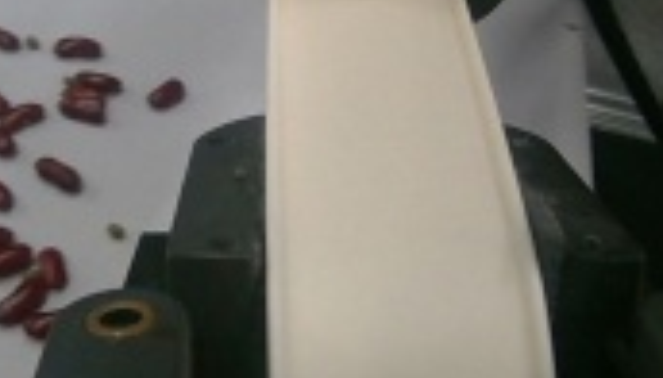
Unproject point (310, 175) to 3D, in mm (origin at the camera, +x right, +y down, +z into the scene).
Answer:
(-2, -1, 81)

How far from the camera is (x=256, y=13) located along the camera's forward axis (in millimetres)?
343

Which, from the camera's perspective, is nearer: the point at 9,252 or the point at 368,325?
the point at 368,325

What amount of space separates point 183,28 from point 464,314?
0.276m

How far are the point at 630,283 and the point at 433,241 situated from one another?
2.0cm

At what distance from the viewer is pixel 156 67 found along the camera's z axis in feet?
1.020

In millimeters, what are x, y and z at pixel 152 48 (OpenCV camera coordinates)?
(-69, -54, 318)

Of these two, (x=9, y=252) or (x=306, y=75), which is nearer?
(x=306, y=75)

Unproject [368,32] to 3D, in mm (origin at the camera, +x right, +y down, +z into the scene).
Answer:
(4, -18, 94)

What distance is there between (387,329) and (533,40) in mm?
304

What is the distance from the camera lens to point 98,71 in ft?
1.000

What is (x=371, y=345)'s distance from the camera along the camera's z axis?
0.232 ft

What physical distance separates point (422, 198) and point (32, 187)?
0.213m

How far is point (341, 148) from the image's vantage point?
83 millimetres

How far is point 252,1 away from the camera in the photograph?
346mm

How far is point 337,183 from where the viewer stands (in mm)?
80

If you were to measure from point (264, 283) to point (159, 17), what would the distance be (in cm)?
26.9

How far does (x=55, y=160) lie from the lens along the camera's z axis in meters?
0.267

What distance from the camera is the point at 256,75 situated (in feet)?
1.039
